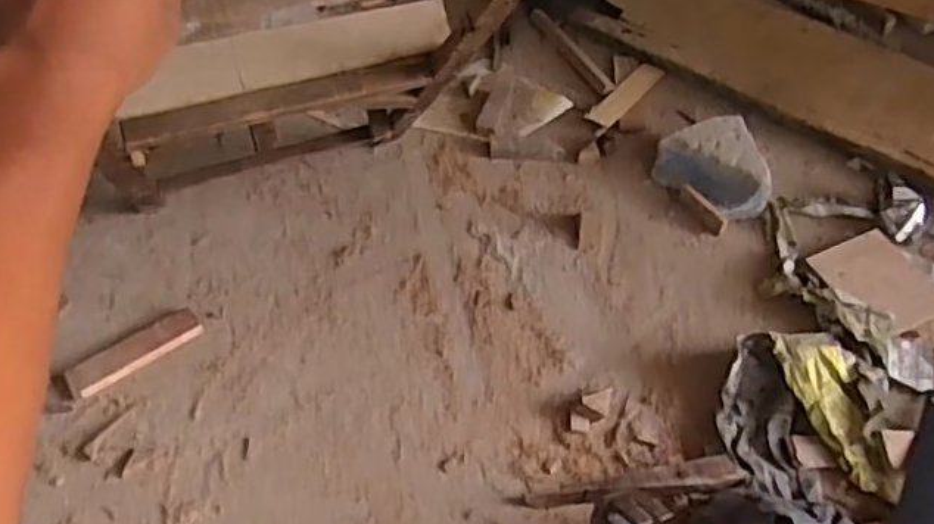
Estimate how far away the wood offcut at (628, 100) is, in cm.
122.5
